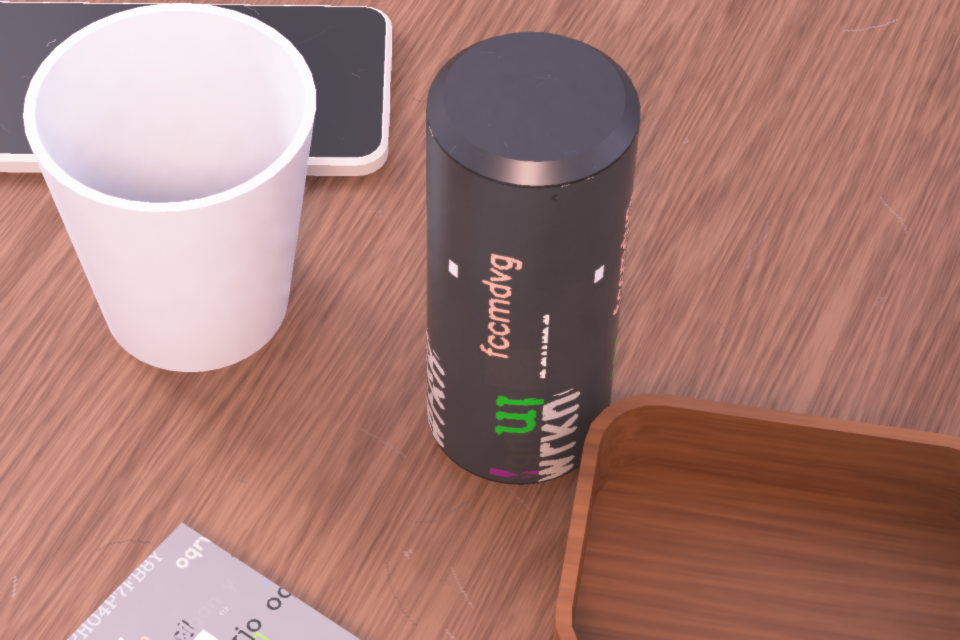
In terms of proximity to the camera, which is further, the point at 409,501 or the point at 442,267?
the point at 409,501

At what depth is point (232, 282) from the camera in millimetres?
613

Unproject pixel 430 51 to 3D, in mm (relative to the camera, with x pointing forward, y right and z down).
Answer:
(736, -17, -91)

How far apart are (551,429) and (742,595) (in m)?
0.070

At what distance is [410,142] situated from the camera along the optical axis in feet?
2.326

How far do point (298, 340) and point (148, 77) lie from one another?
9.0 cm

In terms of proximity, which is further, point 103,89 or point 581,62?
point 103,89

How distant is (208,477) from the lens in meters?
0.625

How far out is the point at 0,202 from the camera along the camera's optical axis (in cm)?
69.0

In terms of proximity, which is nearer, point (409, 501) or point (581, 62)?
point (581, 62)

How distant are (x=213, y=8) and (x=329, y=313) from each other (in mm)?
101

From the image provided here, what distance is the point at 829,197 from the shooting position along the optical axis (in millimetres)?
697

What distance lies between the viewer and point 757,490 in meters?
0.621

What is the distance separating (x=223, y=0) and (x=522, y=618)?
26.5 cm

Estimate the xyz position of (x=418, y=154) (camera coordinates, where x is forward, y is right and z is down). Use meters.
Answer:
(0.706, -0.020, -0.054)

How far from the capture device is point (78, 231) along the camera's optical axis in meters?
0.601

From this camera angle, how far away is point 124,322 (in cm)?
63.4

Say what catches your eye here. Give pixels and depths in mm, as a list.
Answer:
- can [525,249]: 540 mm
